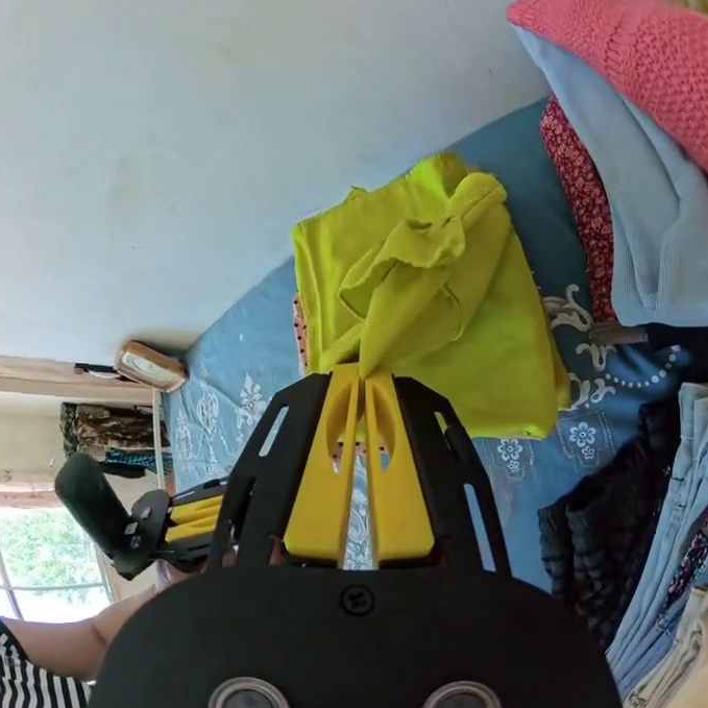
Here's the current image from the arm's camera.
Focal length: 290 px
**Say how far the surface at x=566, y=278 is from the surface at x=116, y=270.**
approx. 99.5 centimetres

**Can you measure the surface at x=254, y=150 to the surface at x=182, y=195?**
approx. 18.1 centimetres

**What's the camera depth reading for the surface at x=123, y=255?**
approx. 59.3 centimetres

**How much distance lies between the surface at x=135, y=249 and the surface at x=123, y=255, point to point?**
approx. 4.6 centimetres

